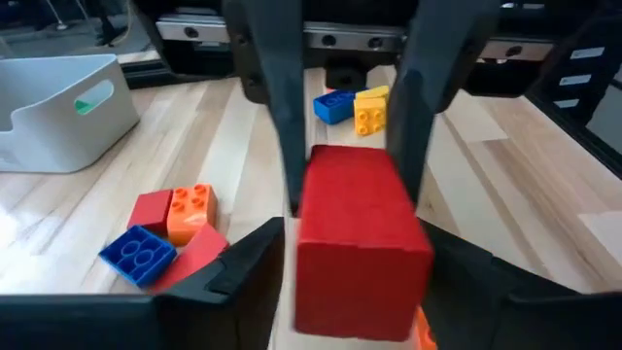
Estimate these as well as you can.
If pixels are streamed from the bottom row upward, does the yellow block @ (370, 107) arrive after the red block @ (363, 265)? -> yes
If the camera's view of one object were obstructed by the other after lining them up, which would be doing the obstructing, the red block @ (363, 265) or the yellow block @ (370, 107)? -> the red block
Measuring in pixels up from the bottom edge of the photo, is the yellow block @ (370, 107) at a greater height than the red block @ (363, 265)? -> yes
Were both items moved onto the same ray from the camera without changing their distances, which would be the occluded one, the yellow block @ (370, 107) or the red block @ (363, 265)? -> the yellow block
